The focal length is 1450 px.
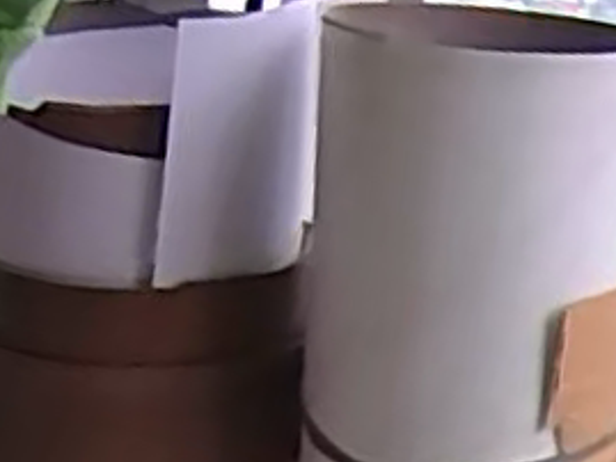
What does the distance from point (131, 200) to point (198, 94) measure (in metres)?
0.094

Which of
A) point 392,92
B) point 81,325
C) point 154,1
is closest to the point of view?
point 392,92

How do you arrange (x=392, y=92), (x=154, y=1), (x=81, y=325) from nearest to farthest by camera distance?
(x=392, y=92) → (x=81, y=325) → (x=154, y=1)

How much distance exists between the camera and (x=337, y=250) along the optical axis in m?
0.995

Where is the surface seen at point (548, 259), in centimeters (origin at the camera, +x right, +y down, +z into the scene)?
(16.1, 1.9, 96.1)

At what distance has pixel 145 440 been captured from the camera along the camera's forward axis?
104.3 centimetres

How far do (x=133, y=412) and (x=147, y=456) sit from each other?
0.033 metres

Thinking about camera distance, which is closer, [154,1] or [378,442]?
[378,442]

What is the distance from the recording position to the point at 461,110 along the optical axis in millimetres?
949

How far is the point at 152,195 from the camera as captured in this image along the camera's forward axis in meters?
1.030

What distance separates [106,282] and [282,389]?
156 mm

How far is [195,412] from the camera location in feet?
3.495

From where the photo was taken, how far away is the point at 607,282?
98.1 centimetres

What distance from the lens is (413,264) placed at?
0.976 metres

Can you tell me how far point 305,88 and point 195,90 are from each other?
106 mm

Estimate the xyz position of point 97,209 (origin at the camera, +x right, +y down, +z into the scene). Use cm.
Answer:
(-14.5, -1.5, 104.6)

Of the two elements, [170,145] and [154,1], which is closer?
[170,145]

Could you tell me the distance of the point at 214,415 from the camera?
1.075 metres

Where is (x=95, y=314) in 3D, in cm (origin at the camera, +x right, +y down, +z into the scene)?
(-14.8, 5.9, 105.0)

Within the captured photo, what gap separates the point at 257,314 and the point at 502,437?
8.86 inches

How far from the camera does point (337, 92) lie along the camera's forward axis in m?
0.988

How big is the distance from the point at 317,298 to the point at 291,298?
10.1cm

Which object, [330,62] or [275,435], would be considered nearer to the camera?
[330,62]
